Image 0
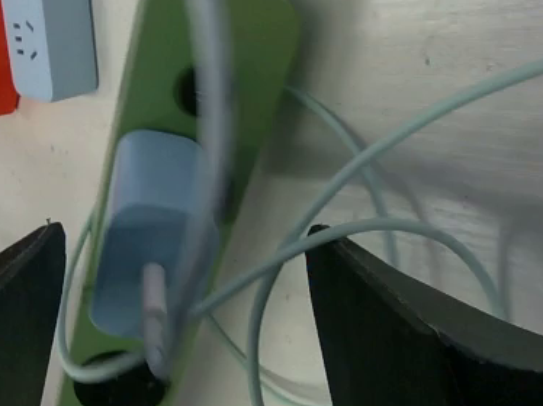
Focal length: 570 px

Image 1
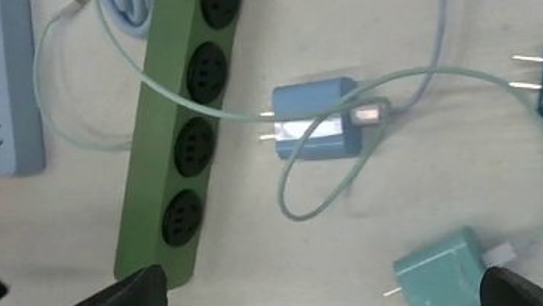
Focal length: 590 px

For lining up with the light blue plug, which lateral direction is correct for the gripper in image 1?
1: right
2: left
1
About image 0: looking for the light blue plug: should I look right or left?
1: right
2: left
2
